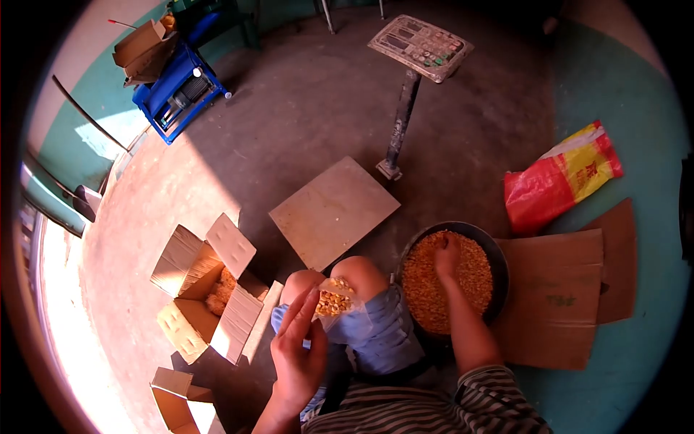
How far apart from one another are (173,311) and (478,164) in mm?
1572

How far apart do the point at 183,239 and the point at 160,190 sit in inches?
32.53

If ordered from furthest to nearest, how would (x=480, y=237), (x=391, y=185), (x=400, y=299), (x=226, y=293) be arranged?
(x=391, y=185)
(x=226, y=293)
(x=480, y=237)
(x=400, y=299)

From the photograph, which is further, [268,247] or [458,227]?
[268,247]

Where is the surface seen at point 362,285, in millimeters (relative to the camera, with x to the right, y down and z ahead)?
(5, 136, 388)

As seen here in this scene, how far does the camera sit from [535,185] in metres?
0.847

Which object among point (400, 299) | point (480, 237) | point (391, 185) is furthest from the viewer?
point (391, 185)

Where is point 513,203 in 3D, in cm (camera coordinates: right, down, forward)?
(77.2, -3.8, 92.3)

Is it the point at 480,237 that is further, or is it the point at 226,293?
the point at 226,293

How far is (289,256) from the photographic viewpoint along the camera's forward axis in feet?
2.609

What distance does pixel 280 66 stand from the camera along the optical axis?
1.407m

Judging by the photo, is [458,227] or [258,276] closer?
[458,227]

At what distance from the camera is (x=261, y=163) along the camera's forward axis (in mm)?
1052

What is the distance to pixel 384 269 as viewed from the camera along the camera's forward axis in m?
0.873

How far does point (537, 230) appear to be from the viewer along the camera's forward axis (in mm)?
808

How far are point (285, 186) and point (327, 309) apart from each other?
79.6cm

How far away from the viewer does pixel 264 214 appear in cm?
95.6

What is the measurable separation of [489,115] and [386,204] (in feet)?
3.742

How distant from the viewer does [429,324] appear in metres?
0.513

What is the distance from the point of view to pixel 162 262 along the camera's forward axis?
0.533 metres

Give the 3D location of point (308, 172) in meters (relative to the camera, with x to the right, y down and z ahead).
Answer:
(-0.253, -0.188, 1.072)

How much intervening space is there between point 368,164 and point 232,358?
1.001 meters

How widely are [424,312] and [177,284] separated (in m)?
0.828
